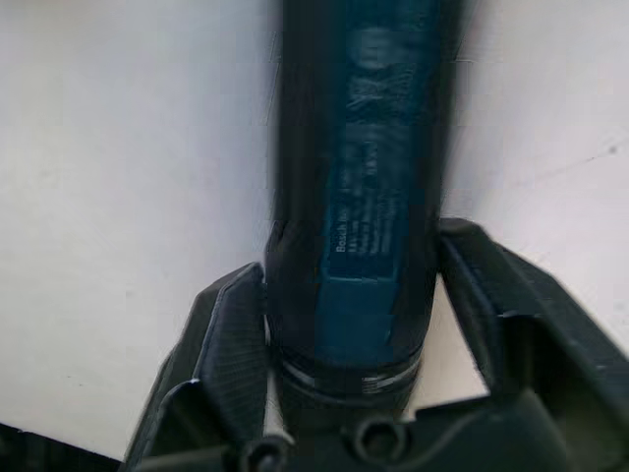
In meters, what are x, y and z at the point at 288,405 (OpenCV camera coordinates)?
(-0.007, 0.045, 0.100)

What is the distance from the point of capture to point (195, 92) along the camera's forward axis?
84 millimetres

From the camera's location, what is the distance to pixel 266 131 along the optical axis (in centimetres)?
8.1

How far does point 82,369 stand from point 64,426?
3.4cm

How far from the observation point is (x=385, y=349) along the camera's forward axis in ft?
0.282

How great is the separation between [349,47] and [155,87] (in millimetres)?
47

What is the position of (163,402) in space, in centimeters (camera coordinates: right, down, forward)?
(-2.4, 2.7, 6.1)

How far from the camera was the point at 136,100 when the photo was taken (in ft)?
0.289

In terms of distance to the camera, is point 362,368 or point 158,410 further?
point 362,368

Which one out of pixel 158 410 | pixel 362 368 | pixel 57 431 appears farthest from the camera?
pixel 57 431

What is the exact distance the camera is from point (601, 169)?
0.278 feet

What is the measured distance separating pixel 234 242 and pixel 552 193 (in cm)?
7.5

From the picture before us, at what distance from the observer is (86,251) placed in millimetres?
109

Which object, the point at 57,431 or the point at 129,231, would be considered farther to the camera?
the point at 57,431

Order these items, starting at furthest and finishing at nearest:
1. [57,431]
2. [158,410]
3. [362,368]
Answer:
1. [57,431]
2. [362,368]
3. [158,410]

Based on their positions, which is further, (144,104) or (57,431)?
(57,431)

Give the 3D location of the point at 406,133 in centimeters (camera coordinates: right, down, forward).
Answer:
(1.6, -1.7, 6.7)

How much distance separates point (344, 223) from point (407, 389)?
0.052 meters

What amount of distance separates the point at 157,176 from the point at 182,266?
0.081ft

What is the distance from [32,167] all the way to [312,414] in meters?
0.097

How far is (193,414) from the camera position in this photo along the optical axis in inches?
2.52

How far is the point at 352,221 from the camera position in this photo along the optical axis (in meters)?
0.073

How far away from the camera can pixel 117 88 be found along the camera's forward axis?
0.087 m
